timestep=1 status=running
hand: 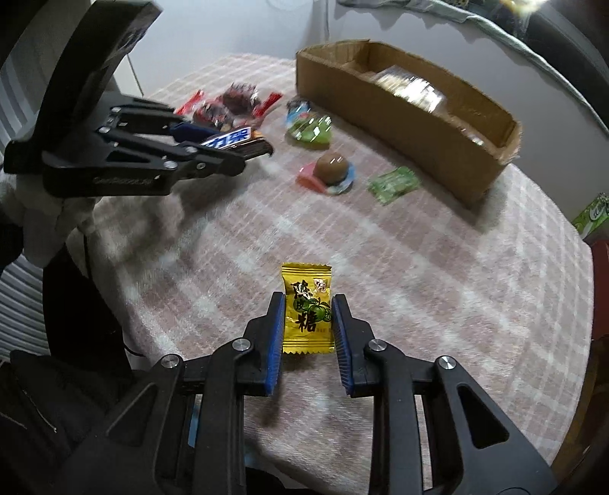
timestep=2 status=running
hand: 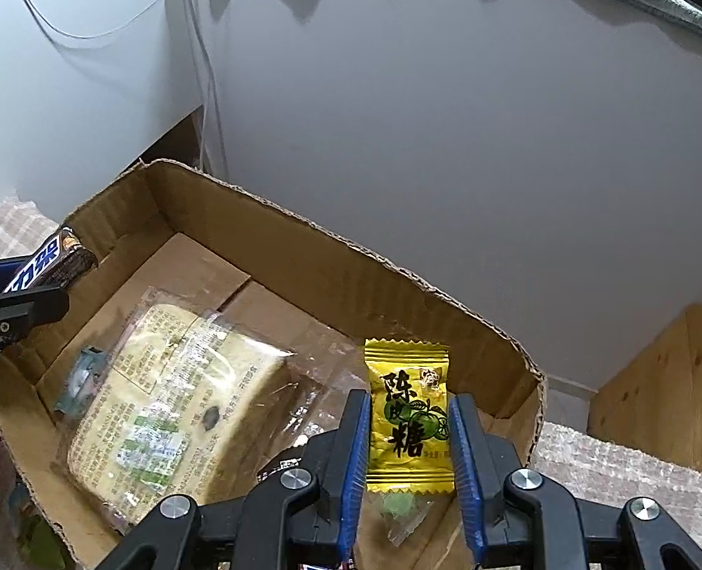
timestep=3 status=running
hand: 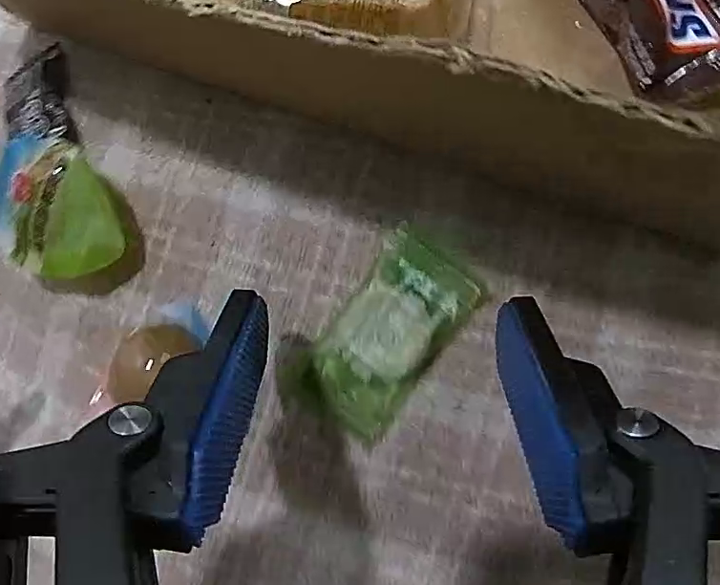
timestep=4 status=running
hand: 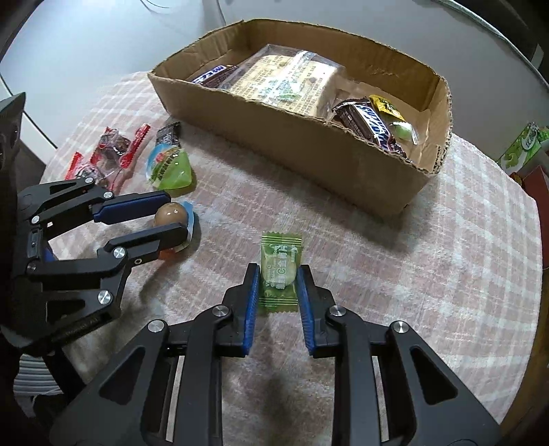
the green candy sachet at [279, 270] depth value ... 12.1 cm
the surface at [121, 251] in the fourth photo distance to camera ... 9.2 cm
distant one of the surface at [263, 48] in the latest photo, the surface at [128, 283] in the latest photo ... the surface at [263, 48] in the latest photo
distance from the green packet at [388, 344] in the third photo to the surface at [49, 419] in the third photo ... 10.3 cm
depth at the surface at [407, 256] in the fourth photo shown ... 12.7 cm
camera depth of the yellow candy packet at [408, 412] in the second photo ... 11.2 cm
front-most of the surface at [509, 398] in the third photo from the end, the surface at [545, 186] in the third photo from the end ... the surface at [509, 398] in the third photo from the end
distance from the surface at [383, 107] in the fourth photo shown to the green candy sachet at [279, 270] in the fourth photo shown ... 16.7 cm
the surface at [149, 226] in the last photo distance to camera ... 14.9 cm
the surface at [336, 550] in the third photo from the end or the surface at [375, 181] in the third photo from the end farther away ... the surface at [375, 181] in the third photo from the end
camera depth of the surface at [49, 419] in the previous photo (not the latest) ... 15.5 cm
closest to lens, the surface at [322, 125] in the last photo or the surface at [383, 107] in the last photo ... the surface at [322, 125] in the last photo
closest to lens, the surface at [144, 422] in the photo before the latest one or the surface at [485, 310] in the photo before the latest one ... the surface at [144, 422] in the photo before the latest one
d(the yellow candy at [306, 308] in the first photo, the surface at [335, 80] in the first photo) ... 21.8 cm
